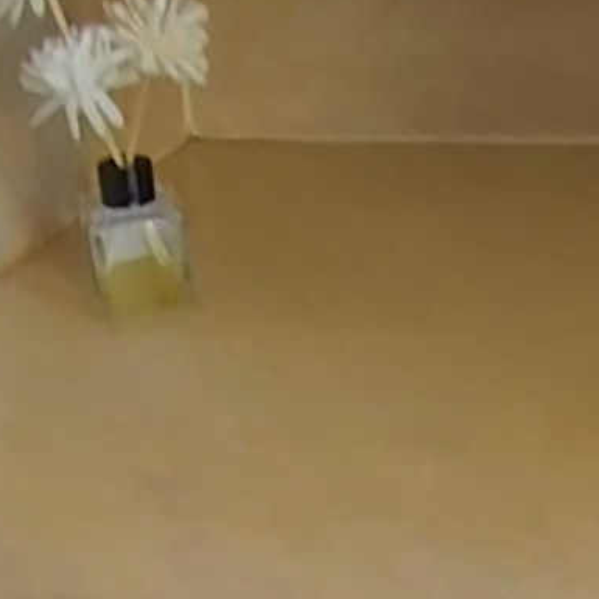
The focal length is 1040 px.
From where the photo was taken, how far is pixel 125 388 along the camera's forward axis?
0.378m

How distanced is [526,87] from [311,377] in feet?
1.061

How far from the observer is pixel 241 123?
674mm

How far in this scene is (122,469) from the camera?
0.334 metres

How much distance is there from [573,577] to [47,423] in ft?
0.597

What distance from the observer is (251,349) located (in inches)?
15.73

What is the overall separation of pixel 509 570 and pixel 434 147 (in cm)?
41.9

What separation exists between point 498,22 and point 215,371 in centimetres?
34.0

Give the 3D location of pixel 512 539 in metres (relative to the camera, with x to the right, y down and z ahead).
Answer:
(0.059, 0.066, 0.288)

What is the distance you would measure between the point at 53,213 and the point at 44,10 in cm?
17.1

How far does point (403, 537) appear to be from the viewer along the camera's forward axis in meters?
0.290

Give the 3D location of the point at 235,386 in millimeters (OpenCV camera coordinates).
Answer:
(-23, 32, 375)

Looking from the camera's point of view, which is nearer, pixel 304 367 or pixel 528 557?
pixel 528 557

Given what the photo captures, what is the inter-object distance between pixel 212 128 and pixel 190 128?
0.046 feet

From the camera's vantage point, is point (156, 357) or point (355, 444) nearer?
point (355, 444)

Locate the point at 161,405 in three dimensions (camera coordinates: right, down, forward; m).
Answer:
(-0.049, 0.038, 0.368)

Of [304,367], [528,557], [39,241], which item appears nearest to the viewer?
[528,557]

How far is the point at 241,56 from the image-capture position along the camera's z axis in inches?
26.10

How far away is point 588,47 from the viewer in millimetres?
615

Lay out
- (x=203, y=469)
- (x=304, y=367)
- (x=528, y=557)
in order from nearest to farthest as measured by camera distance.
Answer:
(x=528, y=557) → (x=203, y=469) → (x=304, y=367)

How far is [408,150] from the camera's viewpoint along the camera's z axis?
665mm

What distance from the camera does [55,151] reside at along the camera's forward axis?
1.739 ft

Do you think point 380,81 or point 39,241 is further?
point 380,81
